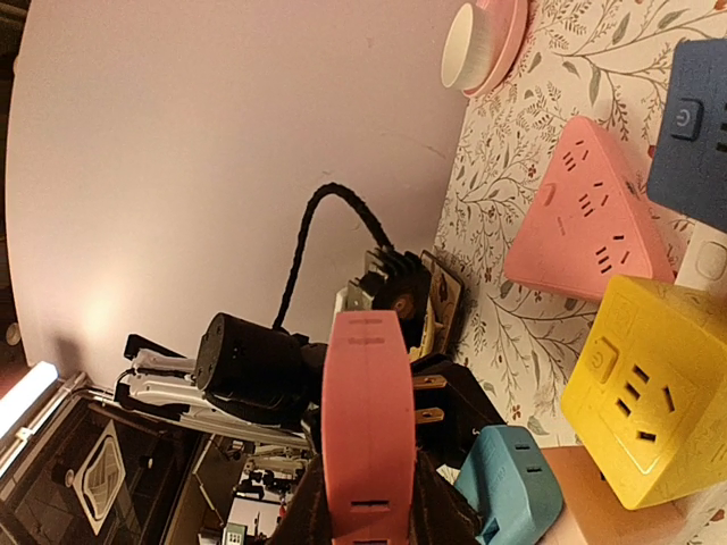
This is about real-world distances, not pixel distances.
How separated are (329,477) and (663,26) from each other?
0.310 m

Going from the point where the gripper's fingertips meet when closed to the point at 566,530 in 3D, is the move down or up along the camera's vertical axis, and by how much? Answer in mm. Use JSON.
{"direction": "down", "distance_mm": 43}

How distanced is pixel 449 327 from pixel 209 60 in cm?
58.2

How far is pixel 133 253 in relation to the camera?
674 millimetres

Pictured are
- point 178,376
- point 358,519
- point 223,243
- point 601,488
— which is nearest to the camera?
point 358,519

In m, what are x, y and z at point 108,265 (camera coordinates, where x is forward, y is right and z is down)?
(0.677, -0.527, -0.010)

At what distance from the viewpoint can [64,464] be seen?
2.506 meters

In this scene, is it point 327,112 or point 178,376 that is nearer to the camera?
point 178,376

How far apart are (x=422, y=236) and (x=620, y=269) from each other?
1.760ft

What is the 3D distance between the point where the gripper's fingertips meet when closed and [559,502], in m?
0.079

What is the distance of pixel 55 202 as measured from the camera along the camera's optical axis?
620mm

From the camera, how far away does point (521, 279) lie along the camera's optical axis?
26.0cm

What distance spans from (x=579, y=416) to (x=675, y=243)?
12.9cm

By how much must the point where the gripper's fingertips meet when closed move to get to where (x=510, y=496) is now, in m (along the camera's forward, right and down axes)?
(0.029, 0.054, 0.033)

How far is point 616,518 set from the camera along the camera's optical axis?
103 mm

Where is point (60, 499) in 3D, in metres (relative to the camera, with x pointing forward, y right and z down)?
(2.421, -2.883, 2.167)

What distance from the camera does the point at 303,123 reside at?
0.626 metres

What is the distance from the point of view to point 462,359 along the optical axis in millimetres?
444

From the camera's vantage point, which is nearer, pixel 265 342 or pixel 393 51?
pixel 265 342

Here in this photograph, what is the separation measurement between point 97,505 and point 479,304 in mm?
4151

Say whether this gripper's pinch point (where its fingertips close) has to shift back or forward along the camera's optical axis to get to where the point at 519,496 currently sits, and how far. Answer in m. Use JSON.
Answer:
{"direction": "forward", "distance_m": 0.024}

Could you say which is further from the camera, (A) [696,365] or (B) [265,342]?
(B) [265,342]

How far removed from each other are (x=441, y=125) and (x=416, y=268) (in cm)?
54.6

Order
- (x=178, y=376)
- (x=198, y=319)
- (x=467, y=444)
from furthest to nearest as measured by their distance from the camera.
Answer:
1. (x=198, y=319)
2. (x=178, y=376)
3. (x=467, y=444)

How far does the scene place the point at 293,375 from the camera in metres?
0.252

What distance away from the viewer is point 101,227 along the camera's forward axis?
0.650m

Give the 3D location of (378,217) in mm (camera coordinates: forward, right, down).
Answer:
(694, 24, -95)
